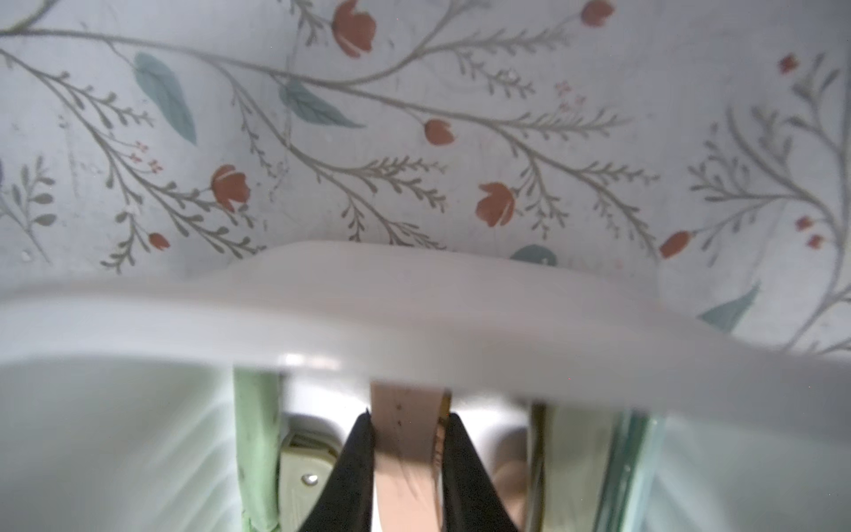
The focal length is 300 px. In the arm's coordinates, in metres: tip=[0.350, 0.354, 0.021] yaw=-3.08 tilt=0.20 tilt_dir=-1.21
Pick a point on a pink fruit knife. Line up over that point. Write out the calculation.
Pink fruit knife: at (403, 433)
Going straight down, the gripper lands at: (414, 431)
Offset right in the image ≈ -0.003 m
Offset up in the image ≈ 0.008 m
Image right, in the arm's axes = (cos(yaw), sin(yaw)) = (cos(-3.08), sin(-3.08)) = (-0.998, -0.062)
Image up, in the arm's axes = (-sin(yaw), cos(yaw)) = (0.062, -0.998)
Move = offset right × image right + offset up × image up = -0.003 × (-0.998, -0.062) + 0.008 × (0.062, -0.998) = (0.003, -0.008) m
New position = tip + move = (0.350, 0.354) + (0.003, -0.008) = (0.353, 0.346) m
Distance to move = √(0.003² + (-0.008)²) = 0.009 m
Lined up to begin with (within 0.02 m)? 0.009 < 0.02, so yes
